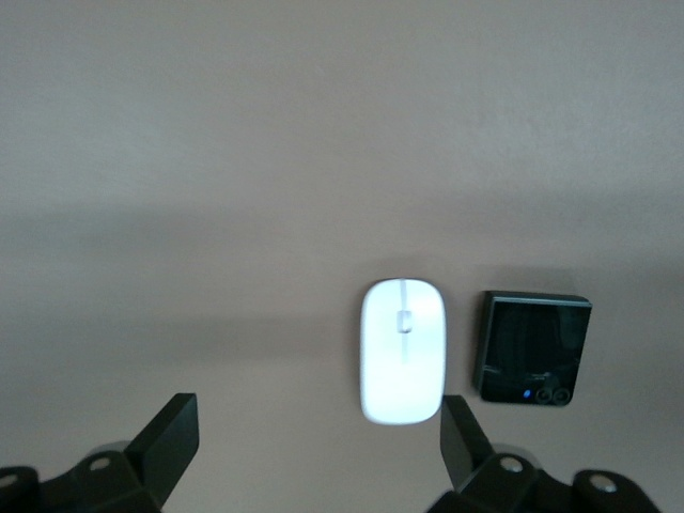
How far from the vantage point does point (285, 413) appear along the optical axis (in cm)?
32.4

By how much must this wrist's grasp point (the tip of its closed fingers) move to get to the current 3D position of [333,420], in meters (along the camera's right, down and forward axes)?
(0.001, 0.064, 0.162)

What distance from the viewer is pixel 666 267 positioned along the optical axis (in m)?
0.304

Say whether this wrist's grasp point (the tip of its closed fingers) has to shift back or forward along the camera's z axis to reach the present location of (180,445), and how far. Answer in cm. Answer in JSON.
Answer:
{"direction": "back", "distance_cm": 3.0}

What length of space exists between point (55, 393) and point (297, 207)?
23.9cm

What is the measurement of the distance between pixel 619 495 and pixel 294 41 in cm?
28.2

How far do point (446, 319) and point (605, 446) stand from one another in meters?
0.175

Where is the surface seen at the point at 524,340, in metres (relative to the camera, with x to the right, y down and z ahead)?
(0.132, 0.058, 0.304)

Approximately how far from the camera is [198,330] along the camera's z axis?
30.9cm

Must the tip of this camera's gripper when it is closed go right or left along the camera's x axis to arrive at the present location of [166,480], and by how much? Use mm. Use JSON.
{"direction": "left", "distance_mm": 44}

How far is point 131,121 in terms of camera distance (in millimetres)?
279

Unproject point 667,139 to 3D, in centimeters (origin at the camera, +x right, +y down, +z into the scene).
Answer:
(22.4, -8.5, 28.6)

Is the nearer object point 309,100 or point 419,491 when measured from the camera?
point 309,100

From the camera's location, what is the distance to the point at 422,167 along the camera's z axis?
0.944 ft

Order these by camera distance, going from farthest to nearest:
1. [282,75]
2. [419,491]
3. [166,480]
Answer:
[419,491] → [282,75] → [166,480]

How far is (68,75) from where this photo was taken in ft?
0.893

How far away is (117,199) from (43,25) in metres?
0.117

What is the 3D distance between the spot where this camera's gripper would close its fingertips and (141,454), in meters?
0.069

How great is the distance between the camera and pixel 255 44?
0.886 ft

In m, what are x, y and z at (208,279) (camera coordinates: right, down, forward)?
(-0.099, 0.013, 0.301)

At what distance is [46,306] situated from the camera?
304mm

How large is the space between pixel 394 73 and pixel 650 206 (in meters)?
0.206

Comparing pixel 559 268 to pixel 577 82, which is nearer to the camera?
pixel 577 82

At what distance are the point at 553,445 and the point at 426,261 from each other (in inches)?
7.38

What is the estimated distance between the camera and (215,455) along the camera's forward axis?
33.1 cm

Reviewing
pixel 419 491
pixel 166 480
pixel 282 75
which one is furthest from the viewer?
pixel 419 491

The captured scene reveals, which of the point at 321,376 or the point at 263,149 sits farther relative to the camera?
the point at 321,376
